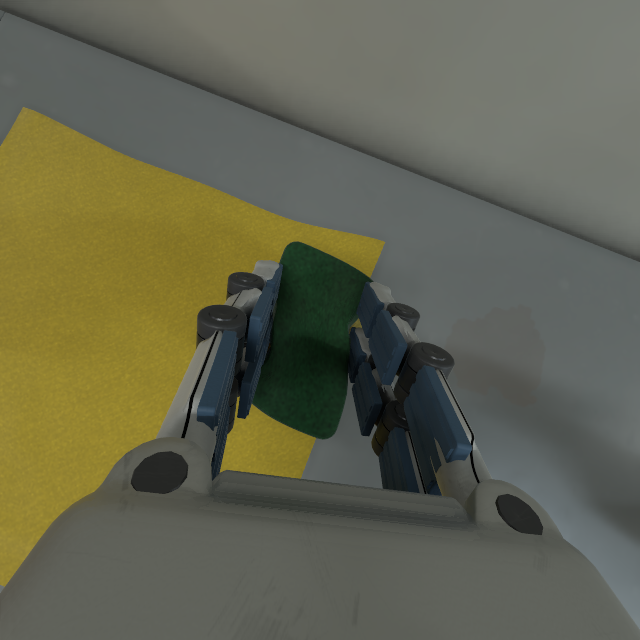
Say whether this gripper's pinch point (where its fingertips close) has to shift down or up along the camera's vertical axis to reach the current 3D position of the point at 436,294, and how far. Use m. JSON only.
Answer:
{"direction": "up", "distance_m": 0.027}

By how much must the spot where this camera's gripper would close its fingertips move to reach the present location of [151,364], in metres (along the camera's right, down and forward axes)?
(-0.122, 0.028, 0.071)

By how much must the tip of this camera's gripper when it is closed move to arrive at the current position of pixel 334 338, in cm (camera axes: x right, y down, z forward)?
(1.0, 0.5, 1.4)

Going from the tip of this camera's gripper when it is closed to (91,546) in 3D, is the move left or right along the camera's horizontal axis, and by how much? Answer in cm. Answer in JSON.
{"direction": "left", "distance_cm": 2.5}

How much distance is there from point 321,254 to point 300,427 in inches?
3.78

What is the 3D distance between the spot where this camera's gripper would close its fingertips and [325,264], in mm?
43

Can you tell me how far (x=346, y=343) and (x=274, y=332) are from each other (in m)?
0.039

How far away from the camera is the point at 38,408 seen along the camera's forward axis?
0.674ft

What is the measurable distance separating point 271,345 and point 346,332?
0.041m

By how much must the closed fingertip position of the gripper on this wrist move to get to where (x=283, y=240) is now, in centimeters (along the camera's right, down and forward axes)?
(-2.8, -7.1, 9.9)

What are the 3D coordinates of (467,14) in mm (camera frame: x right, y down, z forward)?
(79, -164, 161)

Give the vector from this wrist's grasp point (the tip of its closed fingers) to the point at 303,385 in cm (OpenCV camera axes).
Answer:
(-0.7, 3.0, 1.2)

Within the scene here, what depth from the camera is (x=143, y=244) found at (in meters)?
0.231

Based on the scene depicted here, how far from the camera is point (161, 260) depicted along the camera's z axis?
23.1cm

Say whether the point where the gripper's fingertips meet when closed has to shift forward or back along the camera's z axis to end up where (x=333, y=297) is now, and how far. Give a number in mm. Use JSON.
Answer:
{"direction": "forward", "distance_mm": 19}

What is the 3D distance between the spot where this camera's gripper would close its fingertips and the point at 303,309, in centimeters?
2.1

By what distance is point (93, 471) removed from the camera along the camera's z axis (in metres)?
0.206

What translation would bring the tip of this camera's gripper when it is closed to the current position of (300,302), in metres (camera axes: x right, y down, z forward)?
(-0.009, -0.015, 0.017)

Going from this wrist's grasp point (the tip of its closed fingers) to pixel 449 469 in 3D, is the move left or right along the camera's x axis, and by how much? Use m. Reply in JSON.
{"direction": "right", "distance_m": 0.032}

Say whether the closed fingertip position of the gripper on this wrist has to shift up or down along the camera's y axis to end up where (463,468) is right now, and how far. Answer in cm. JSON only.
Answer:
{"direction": "down", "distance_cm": 2.9}
